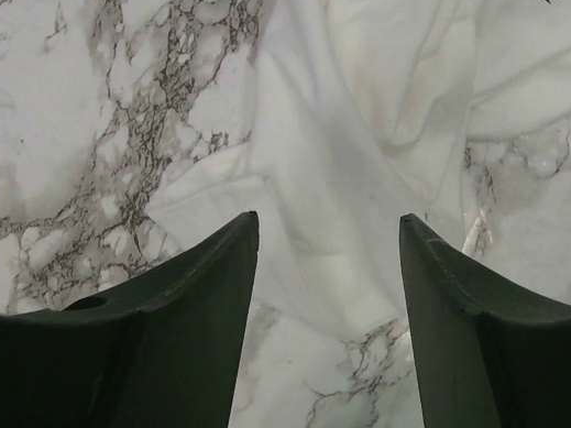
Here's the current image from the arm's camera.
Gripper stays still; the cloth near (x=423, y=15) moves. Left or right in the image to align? left
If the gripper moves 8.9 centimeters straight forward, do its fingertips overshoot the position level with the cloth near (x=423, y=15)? no
